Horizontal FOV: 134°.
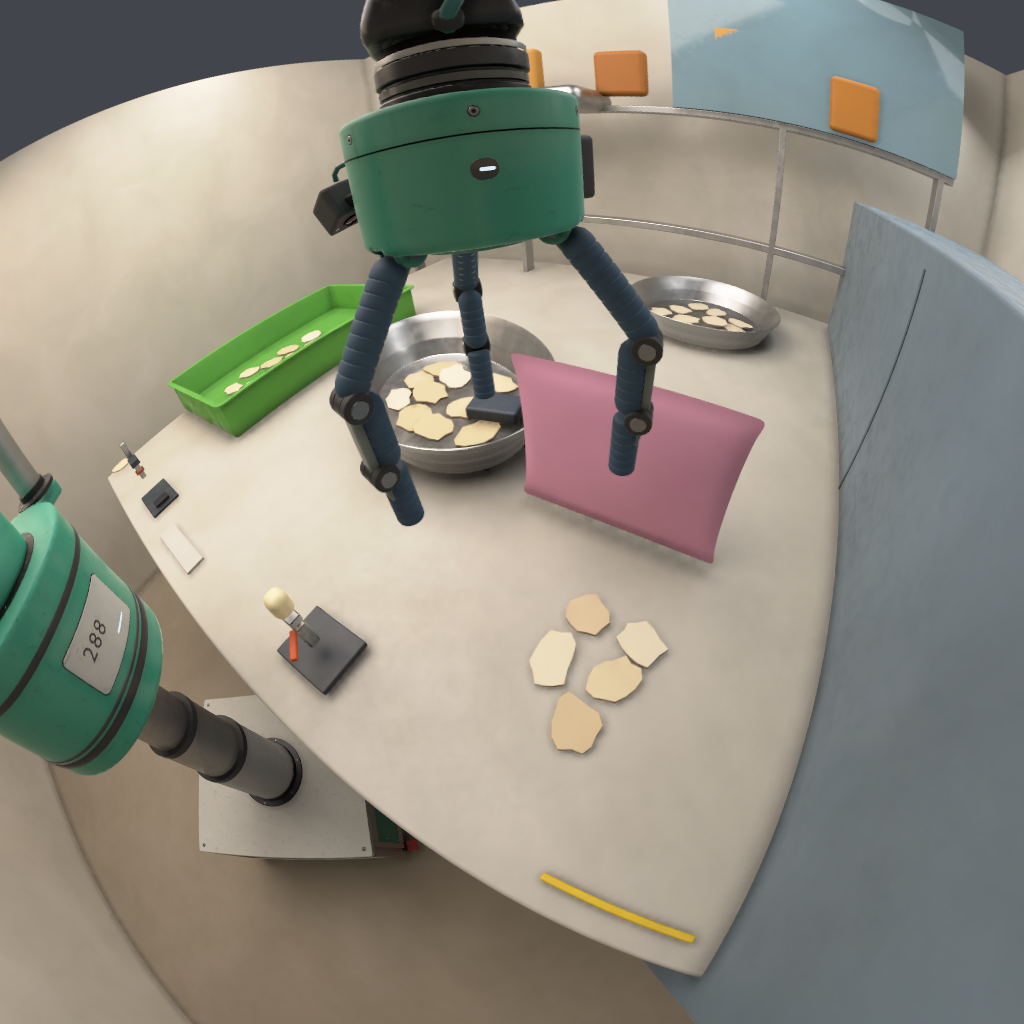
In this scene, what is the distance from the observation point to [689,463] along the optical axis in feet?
1.861

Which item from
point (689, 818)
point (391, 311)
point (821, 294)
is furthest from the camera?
point (821, 294)

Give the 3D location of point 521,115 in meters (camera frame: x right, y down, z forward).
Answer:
(0.003, -0.131, 0.103)

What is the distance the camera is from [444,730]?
559 mm

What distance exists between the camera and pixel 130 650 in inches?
16.78

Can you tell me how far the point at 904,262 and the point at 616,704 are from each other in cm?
98.7

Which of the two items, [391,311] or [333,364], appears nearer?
[391,311]

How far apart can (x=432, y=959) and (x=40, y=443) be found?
2.419 meters

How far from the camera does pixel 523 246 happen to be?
1.801 m

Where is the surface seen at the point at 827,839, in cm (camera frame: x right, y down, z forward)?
(32.3, 33.5, 27.5)

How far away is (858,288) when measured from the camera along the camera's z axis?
2.938 ft

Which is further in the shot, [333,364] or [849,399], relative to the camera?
[333,364]

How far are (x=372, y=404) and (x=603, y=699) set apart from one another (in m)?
0.531

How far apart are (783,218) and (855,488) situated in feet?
4.615

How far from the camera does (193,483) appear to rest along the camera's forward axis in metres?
1.016

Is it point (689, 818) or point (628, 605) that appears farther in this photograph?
point (628, 605)

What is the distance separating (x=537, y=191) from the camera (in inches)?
4.96

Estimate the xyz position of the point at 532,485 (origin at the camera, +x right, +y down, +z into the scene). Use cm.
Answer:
(3.8, -4.9, 81.4)

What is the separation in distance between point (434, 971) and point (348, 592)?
1.151m

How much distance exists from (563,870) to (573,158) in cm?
64.7

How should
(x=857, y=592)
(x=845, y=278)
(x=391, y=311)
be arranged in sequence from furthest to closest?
(x=845, y=278) → (x=857, y=592) → (x=391, y=311)

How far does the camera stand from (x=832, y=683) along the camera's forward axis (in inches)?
18.76

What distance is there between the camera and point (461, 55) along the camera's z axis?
0.300 feet
